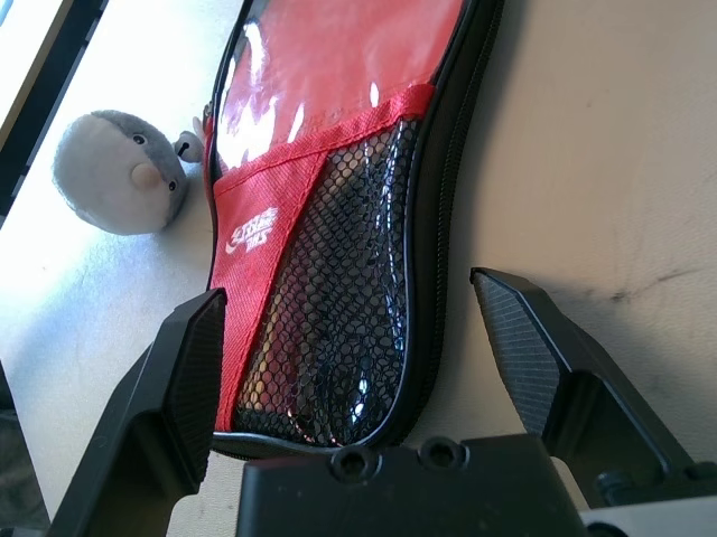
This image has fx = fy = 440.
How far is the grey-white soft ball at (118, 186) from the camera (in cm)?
26.3
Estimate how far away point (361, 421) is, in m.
0.135
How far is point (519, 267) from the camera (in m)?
0.136
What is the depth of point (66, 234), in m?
0.392
